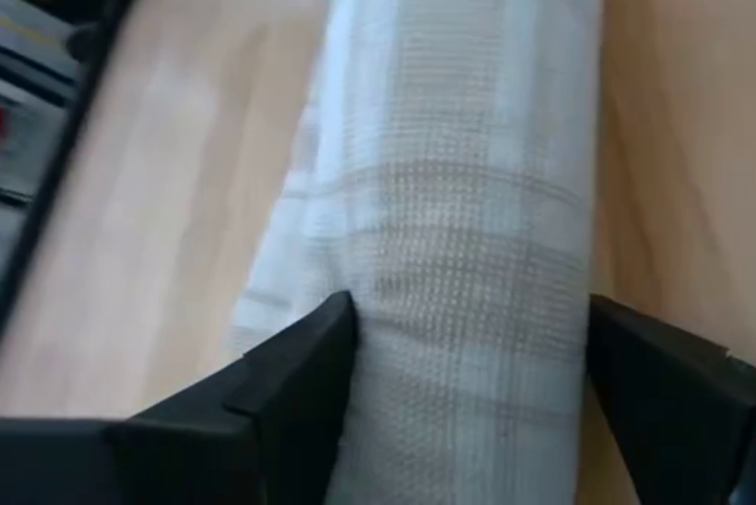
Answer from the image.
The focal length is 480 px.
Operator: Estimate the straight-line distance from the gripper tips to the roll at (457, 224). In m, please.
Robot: 0.026 meters
